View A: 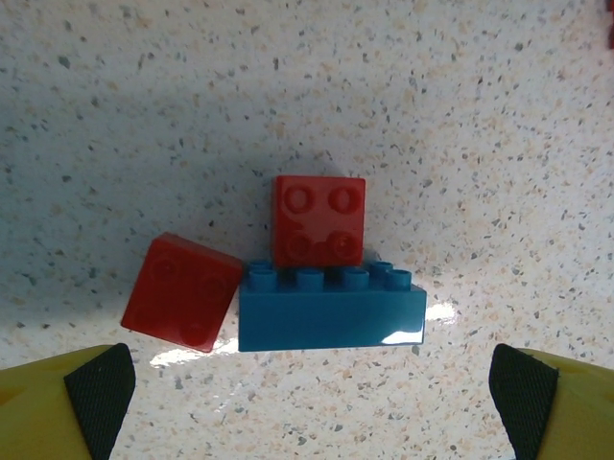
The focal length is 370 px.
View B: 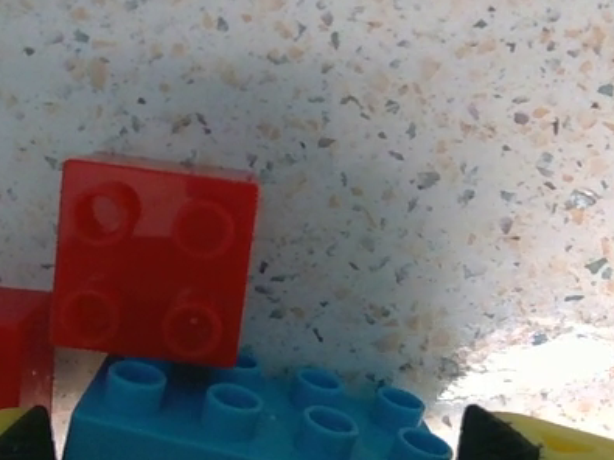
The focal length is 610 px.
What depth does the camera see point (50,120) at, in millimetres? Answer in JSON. {"value_mm": 109}
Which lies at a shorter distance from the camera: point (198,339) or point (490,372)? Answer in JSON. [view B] {"value": "point (198,339)"}
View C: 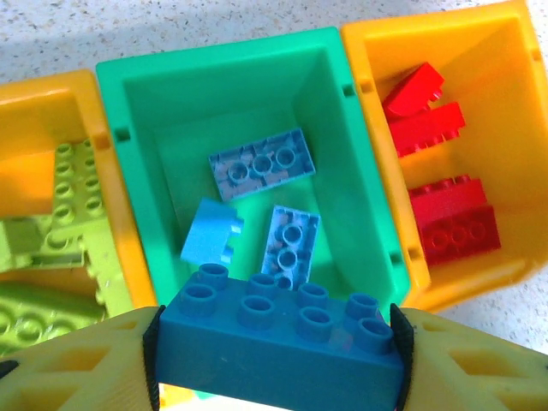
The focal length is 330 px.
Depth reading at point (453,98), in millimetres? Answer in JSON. {"value_mm": 250}
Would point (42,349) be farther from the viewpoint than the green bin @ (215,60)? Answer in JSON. {"value": false}
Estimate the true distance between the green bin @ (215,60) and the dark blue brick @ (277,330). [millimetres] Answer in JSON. {"value_mm": 130}
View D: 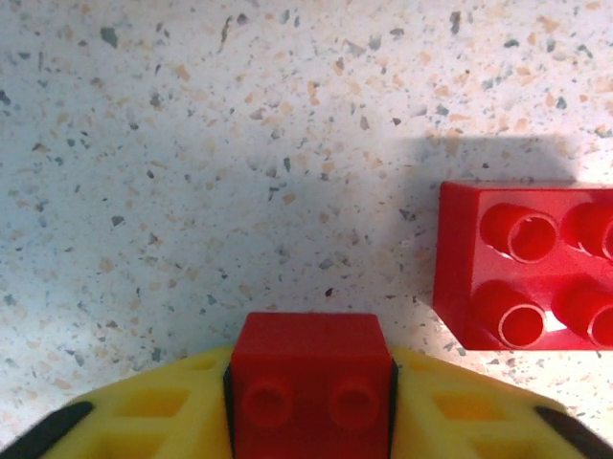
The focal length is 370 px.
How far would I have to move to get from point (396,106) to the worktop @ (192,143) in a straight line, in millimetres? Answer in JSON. {"value_mm": 45}
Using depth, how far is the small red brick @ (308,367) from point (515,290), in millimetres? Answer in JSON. {"value_mm": 42}
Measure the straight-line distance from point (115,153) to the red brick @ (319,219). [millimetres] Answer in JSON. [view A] {"value_mm": 77}
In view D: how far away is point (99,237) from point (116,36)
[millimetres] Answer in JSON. {"value_mm": 45}
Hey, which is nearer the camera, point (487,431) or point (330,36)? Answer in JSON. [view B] {"value": "point (487,431)"}
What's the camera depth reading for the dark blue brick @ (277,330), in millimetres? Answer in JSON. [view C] {"value_mm": 81}
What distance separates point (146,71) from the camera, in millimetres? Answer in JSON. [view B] {"value_mm": 109}
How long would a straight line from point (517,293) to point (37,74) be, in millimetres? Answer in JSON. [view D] {"value_mm": 108}
